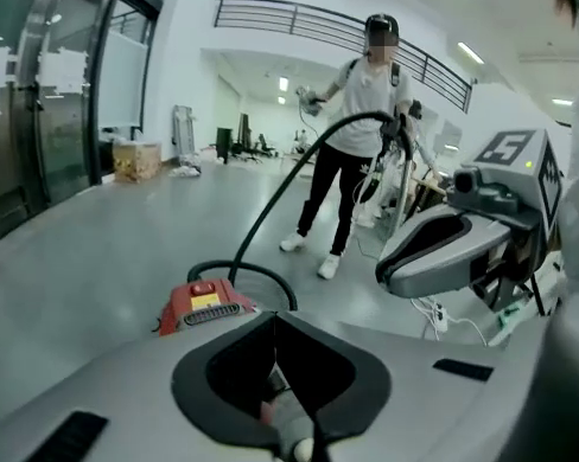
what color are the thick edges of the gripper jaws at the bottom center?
They are black.
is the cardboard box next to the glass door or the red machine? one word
door
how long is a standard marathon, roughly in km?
about 42.2 km
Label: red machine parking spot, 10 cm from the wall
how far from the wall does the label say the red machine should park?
10 cm
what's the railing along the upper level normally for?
stopping people from falling
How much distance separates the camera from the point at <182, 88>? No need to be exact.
The depth is 2.4 metres.
